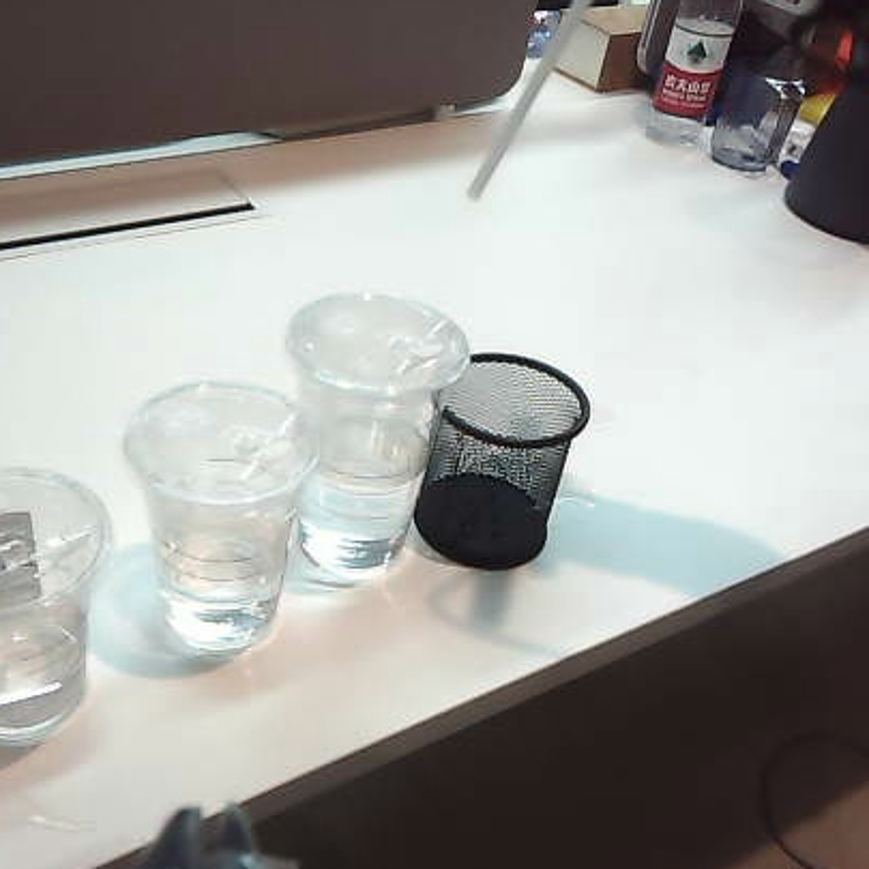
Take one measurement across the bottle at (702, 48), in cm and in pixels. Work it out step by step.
Physical span ≈ 6.3 cm
Edge pixels: (669, 39), (725, 55)
Apparent span = √((725 - 669)² + (55 - 39)²) = 58 px
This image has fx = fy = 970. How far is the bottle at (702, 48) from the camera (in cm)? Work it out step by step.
Distance = focal length · physical span / apparent span = 970 · 6.3 / 58 = 105.4 cm
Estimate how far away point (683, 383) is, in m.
0.764
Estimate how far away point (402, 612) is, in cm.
55.6
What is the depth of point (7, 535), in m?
0.441
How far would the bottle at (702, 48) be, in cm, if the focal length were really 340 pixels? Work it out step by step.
Distance = focal length · physical span / apparent span = 340 · 6.3 / 58 = 36.9 cm
